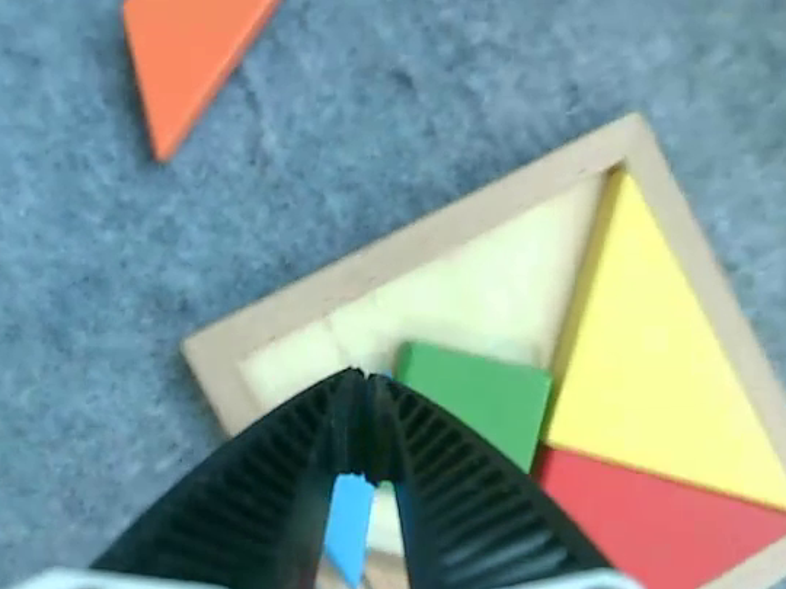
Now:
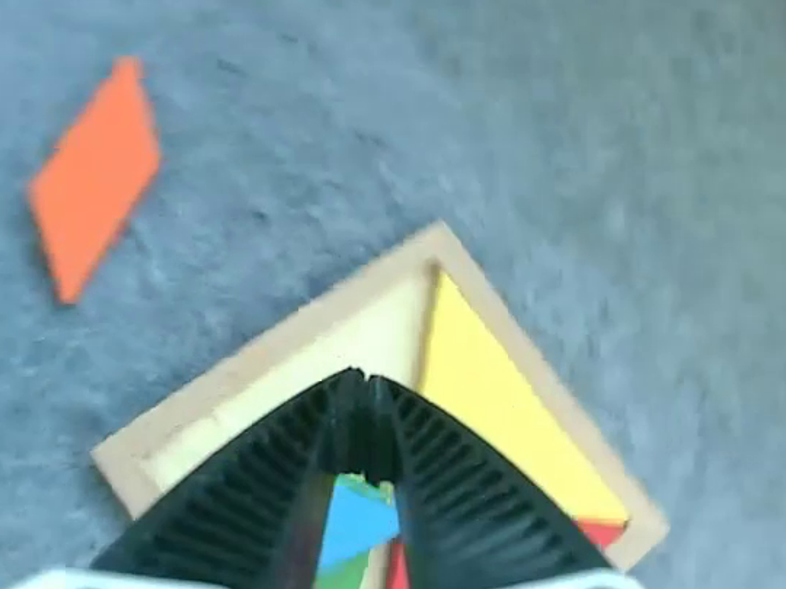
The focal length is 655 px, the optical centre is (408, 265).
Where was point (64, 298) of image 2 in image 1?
[155, 154]
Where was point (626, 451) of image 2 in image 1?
out of view
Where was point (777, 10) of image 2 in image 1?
out of view
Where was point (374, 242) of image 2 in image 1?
[543, 130]
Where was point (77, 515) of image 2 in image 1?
[157, 411]
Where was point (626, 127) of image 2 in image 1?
out of view
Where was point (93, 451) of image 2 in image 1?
[182, 342]
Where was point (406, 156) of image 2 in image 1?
[593, 20]
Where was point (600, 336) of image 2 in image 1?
out of view
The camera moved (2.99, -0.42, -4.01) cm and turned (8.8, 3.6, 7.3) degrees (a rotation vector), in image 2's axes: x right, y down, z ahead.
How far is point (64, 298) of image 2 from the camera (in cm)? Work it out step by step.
Match in image 1: (155, 154)
Lens distortion: small
With the camera's turn undone = (155, 154) rotated by (-8.8, -3.6, -7.3) degrees = (104, 290)
Parallax in x = 104 − 64 = 40 px
Pixels from centre = 104 − 408 = -304 px
Depth = (focal length × move right − pixels from centre × move ahead) / parallax = (655 × 2.99 − (-304) × (-4.01)) / 40 = (1958.45 − 1219.04) / 40 = 739.41 / 40 = 18.5 cm
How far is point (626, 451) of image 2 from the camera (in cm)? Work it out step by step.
Match in image 1: out of view, so can't triangulate
Estimated depth ≈ 21.1 cm
